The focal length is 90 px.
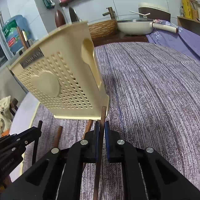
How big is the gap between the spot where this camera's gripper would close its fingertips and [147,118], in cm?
7.9

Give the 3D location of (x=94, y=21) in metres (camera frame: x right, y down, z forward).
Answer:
(-0.065, -0.877, 0.797)

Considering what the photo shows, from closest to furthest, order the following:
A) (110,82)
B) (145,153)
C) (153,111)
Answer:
(145,153)
(153,111)
(110,82)

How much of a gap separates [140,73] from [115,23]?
0.640 metres

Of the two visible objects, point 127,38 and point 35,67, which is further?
point 127,38

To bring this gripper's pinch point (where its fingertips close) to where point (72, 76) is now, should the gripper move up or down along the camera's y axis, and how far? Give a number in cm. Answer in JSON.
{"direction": "up", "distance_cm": 6.3}

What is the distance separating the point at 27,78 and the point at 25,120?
0.698 ft

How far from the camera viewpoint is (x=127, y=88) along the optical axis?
0.677 feet

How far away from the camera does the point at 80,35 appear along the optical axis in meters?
0.083

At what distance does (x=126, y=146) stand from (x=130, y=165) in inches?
0.84

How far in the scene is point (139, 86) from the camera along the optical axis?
20.0cm

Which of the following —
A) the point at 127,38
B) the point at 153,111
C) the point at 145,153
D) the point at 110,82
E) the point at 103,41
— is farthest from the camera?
the point at 103,41

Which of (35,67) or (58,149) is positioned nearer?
(58,149)

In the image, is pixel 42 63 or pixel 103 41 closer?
pixel 42 63

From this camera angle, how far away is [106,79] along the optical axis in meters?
0.248

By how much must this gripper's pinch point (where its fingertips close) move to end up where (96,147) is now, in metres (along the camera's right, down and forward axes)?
(-0.006, 0.005, -0.055)

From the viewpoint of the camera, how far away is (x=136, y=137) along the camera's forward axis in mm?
132

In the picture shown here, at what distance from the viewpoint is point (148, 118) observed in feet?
0.476

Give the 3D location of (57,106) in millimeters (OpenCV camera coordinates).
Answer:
(-83, 13, 170)

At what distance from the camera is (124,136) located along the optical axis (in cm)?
14.0

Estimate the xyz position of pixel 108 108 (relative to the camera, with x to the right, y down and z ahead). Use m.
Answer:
(0.016, 0.017, 0.184)

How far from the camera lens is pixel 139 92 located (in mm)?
188

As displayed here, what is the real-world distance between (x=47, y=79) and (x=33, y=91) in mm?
59

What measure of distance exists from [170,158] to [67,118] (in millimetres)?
207

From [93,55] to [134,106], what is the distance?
0.115 metres

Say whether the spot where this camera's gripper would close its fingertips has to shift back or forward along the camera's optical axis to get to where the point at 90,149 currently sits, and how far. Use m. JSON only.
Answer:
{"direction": "back", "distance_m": 0.056}

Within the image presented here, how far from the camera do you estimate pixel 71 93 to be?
0.130m
